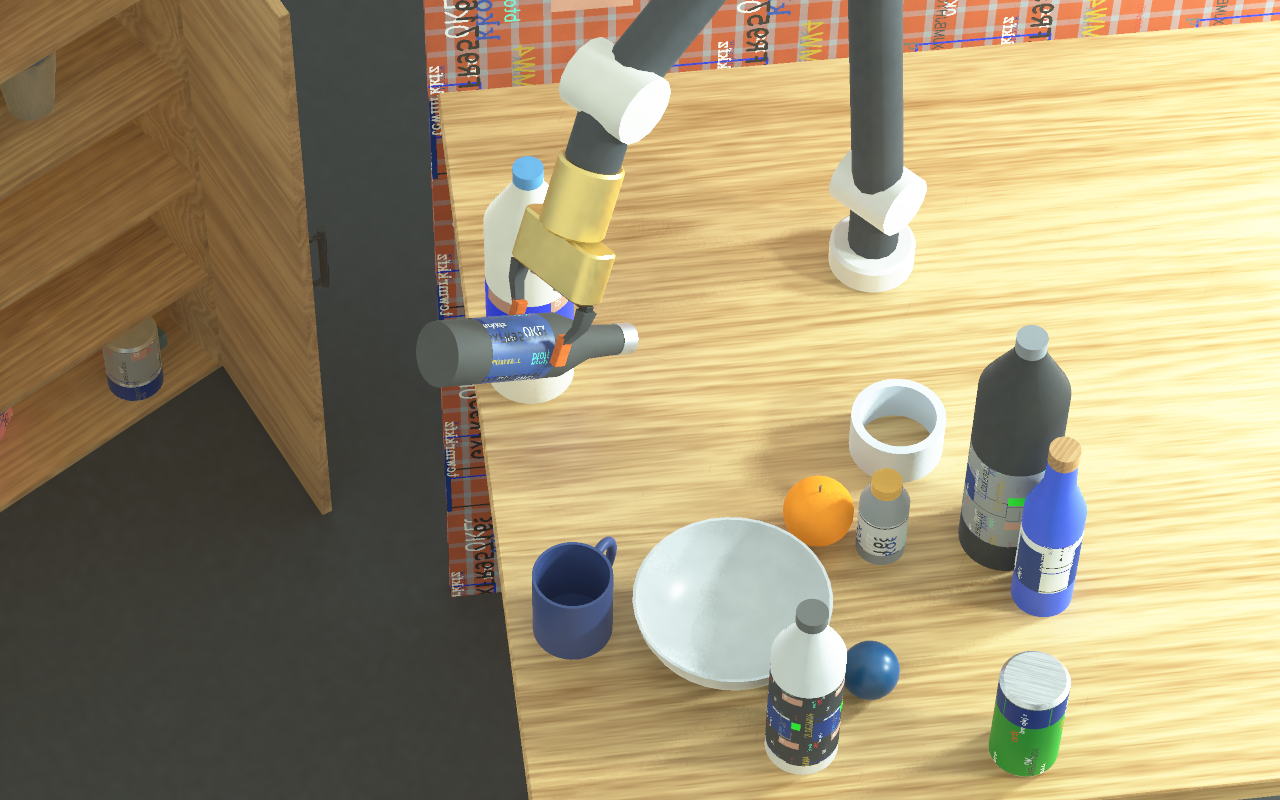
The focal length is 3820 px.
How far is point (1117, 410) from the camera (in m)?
3.868
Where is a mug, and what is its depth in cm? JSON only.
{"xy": [573, 598], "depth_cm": 371.3}
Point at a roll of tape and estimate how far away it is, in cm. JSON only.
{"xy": [899, 404], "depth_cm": 384.6}
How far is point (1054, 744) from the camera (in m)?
3.569
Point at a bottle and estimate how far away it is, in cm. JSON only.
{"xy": [883, 518], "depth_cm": 368.8}
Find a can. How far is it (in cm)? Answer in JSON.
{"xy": [1029, 713], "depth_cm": 351.0}
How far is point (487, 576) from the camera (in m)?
4.845
